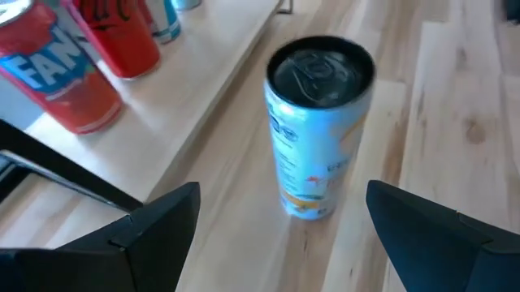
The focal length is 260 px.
To aim at the can at (47, 66), where should the TCP go, across and up or down? 18 cm to the left, then 5 cm up
To aim at the red canned beverage at (110, 21), where should the TCP go, across and up or down? 17 cm to the left, then 9 cm up
How much more must the gripper move forward for its fingers to be level with the can at (47, 66)? 12 cm
How far does the hand have to reach forward to get level with the red canned beverage at (110, 21)? 20 cm
